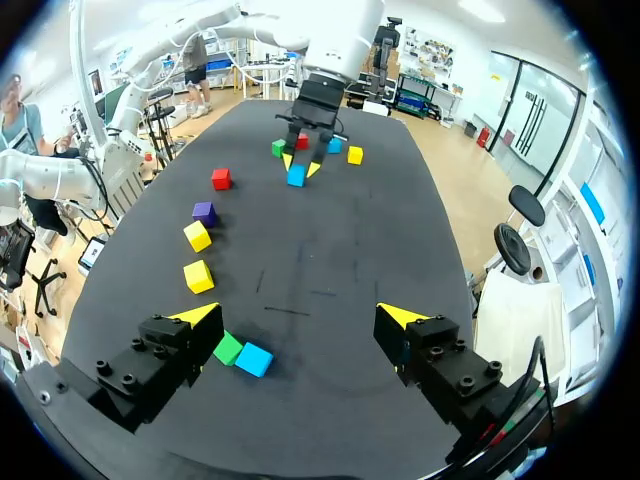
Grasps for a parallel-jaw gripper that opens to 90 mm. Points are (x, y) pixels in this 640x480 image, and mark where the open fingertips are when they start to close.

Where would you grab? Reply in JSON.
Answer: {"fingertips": [[210, 184], [235, 182]]}

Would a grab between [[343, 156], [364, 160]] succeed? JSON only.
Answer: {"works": true}

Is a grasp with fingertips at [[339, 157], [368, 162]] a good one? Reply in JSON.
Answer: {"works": true}

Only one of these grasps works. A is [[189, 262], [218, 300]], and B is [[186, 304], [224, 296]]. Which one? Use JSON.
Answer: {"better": "A", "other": "slips"}

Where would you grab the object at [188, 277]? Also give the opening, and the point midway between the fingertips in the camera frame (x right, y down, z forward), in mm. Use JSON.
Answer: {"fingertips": [[185, 287], [218, 274]], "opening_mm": 53, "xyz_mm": [-144, 67, 263]}

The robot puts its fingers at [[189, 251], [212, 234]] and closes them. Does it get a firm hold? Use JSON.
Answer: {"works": true}

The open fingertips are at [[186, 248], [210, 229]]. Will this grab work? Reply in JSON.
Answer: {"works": true}

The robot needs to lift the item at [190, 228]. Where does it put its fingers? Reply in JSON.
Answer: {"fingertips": [[186, 248], [213, 232]]}

